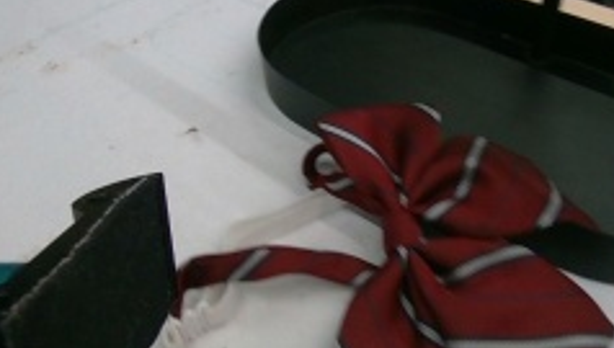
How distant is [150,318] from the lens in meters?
0.086

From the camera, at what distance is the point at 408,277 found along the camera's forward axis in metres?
0.220

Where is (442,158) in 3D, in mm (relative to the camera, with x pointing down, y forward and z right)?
(-7, 242, 60)

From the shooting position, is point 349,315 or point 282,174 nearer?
point 349,315

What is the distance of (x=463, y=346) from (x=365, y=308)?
3.9 cm

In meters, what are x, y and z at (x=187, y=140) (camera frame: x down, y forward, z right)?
(-0.018, 0.314, -0.064)

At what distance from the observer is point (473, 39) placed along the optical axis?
0.364 meters

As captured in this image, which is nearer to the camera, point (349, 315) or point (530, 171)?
point (349, 315)

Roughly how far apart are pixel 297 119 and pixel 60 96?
0.152 metres

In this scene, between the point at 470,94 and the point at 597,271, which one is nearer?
the point at 597,271

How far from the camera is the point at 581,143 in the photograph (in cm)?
28.6

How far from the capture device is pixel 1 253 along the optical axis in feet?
0.882

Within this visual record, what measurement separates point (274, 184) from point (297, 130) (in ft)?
0.139

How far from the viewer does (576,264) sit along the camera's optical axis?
0.224 metres

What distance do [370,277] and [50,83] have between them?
255mm

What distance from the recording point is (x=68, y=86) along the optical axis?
365 mm

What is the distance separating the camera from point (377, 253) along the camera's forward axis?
0.245 meters
